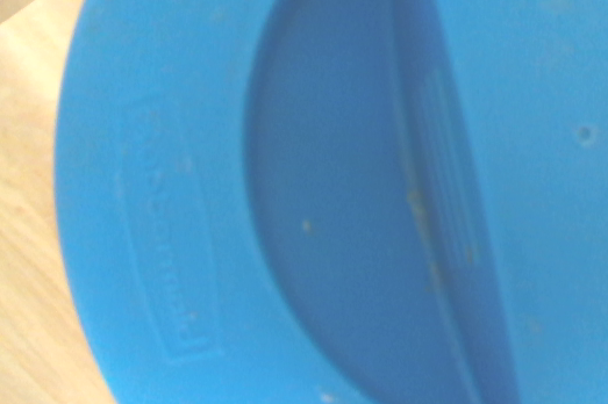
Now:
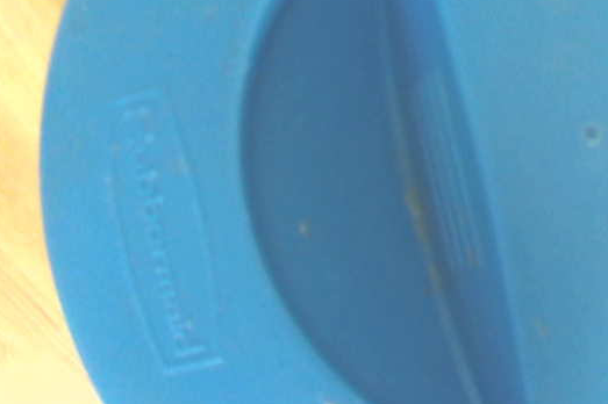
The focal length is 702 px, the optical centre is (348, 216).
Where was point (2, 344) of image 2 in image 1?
out of view
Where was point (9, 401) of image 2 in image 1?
out of view
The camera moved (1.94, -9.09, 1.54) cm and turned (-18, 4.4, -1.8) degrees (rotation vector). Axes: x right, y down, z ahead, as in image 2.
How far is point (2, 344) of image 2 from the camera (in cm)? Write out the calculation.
In image 1: out of view, so can't triangulate
Depth by eye ≈ 43.8 cm
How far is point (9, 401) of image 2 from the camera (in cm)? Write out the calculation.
In image 1: out of view, so can't triangulate
Depth by eye ≈ 45.6 cm
